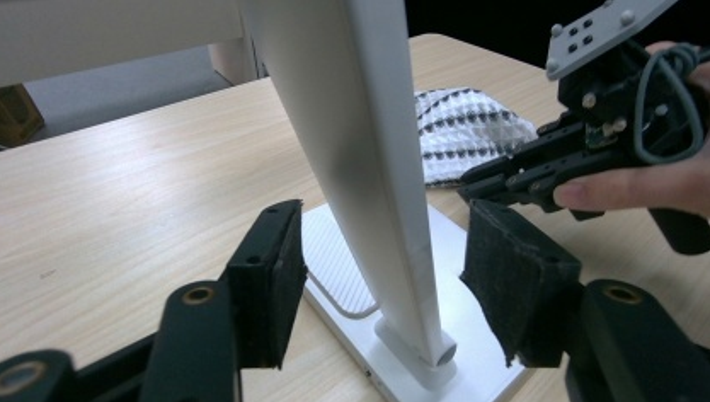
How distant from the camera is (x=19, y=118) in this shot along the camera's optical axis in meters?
1.519

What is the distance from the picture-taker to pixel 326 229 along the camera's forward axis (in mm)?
260

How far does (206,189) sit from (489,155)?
256mm

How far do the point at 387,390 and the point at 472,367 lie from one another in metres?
0.047

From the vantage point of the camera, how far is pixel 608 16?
0.182 meters

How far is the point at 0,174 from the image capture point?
1.106 ft

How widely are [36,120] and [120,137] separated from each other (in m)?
1.713

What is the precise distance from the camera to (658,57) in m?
0.158

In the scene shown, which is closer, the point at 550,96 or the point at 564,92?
the point at 564,92

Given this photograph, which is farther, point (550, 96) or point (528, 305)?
point (550, 96)

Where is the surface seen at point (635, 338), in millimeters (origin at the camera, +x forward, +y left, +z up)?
(54, -42, -20)

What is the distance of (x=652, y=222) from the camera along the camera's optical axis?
0.300m

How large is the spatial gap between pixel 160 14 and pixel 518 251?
1640 mm

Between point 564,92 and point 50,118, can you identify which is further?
point 50,118

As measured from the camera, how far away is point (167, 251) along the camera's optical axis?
27.1 centimetres

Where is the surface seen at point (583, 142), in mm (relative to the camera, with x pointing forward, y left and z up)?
(226, -141, 36)

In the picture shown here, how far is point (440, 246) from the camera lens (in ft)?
0.850
